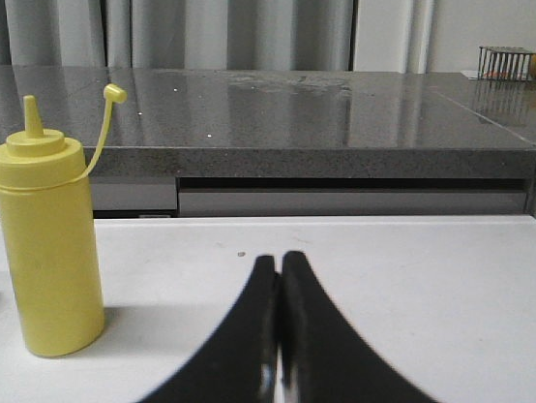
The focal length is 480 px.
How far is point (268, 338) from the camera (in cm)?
7.7
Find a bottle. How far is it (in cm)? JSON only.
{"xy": [41, 180], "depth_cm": 32.5}
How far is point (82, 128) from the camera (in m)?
0.64
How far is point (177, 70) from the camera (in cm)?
114.5
